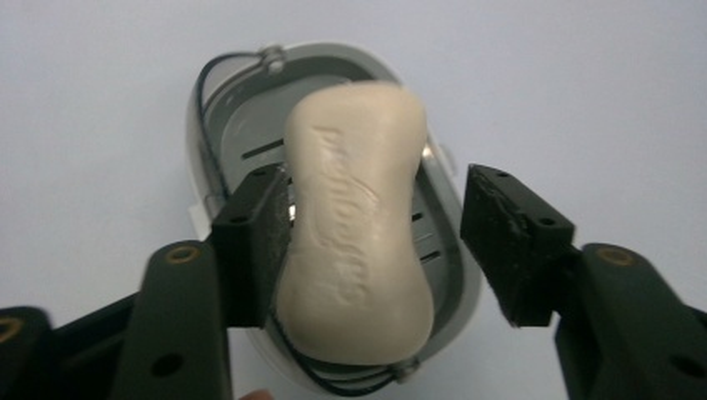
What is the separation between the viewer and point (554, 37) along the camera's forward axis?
0.667 feet

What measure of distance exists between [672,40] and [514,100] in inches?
4.31

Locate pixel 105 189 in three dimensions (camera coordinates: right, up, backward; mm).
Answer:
(-112, 5, -164)

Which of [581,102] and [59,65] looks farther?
[581,102]

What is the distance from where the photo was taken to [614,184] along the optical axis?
0.619ft

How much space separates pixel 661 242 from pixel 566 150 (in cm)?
6.7

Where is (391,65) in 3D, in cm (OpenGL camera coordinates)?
(2.1, 7.1, -19.0)

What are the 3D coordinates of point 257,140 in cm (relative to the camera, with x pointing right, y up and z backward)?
(-3.8, 2.3, -14.4)

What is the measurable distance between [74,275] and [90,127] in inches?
2.69

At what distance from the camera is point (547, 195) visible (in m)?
0.185

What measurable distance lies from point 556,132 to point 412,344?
0.152 meters

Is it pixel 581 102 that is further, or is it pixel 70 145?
pixel 581 102

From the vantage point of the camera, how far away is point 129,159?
16.7cm

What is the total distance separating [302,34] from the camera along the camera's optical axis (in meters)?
0.189

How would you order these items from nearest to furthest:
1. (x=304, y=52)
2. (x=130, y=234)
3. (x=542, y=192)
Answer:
(x=304, y=52), (x=130, y=234), (x=542, y=192)

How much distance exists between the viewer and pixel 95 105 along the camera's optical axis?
17.0 centimetres

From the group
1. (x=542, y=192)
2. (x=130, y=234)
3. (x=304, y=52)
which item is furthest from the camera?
(x=542, y=192)

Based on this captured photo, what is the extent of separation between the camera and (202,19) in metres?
0.185

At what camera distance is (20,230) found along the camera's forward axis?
157mm

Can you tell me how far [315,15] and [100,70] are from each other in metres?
0.110

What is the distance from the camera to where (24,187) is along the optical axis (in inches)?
6.31

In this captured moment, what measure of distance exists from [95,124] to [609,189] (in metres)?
0.258

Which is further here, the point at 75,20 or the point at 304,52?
the point at 75,20
